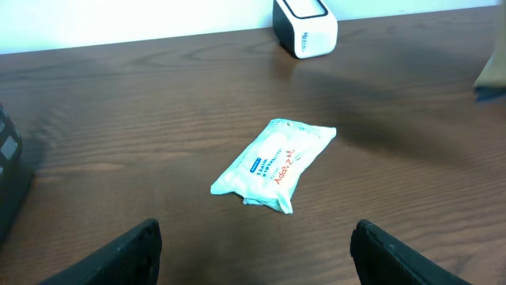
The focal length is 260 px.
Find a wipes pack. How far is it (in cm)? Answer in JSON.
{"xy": [261, 176], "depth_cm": 24.5}
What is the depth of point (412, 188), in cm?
26.4
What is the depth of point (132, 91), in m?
0.390
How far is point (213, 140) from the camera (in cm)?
31.5
